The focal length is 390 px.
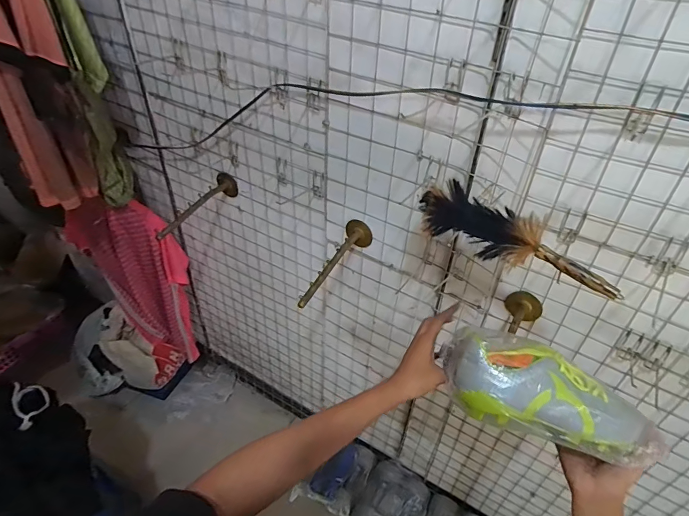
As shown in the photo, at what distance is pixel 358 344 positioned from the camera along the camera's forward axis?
46.66 inches

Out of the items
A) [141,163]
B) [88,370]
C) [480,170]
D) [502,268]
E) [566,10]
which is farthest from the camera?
[88,370]

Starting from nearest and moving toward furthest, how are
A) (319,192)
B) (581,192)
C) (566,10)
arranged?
(566,10), (581,192), (319,192)

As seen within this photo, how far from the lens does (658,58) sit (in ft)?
1.562

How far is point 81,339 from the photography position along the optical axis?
1.623 metres

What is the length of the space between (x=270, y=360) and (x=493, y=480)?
89.0cm

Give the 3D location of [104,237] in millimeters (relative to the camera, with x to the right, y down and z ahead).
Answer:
(-817, -71, 1428)

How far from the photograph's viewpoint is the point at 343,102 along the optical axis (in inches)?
31.33

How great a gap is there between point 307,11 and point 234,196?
0.556 m

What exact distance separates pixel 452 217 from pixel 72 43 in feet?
2.886

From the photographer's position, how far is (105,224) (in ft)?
4.527

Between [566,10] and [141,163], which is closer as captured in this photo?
[566,10]

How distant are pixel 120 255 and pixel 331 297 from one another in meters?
0.818

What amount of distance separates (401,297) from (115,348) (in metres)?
1.195

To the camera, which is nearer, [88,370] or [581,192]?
[581,192]

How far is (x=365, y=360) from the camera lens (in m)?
1.197

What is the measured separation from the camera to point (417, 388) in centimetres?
48.9

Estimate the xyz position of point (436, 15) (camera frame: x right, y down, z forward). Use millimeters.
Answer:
(150, -391, 613)

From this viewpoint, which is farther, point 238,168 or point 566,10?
point 238,168

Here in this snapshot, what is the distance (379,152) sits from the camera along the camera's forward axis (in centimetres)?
80.8

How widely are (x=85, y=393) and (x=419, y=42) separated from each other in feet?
5.489

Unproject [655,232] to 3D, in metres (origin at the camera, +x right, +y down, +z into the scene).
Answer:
(0.500, -0.042, 0.578)

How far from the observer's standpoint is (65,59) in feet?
2.934
